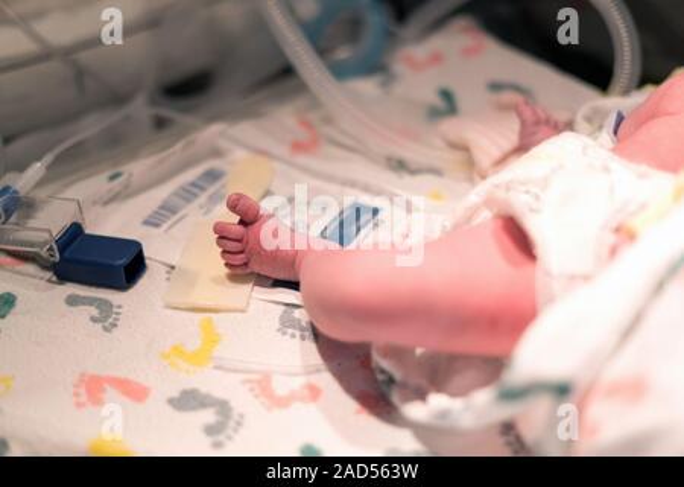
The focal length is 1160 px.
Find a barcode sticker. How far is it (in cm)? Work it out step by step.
Location: (183, 198)
Opposite edges: (146, 225), (222, 169)
Size in pixels = sqrt((222 - 146)^2 + (225 - 169)^2) = 94 px
Physical size ≈ 4.7 cm
Distance = focal length * physical size / size in pixels = 1160 * 4.7 / 94 = 58.0 cm
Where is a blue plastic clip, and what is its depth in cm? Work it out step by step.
Location: (98, 259)
Opposite edges: (60, 251), (145, 268)
Size in pixels = sqrt((145 - 60)^2 + (268 - 251)^2) = 87 px
Physical size ≈ 3.9 cm
Distance = focal length * physical size / size in pixels = 1160 * 3.9 / 87 = 52.0 cm
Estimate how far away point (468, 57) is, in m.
0.704
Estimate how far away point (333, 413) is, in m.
0.468
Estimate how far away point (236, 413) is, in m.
0.466
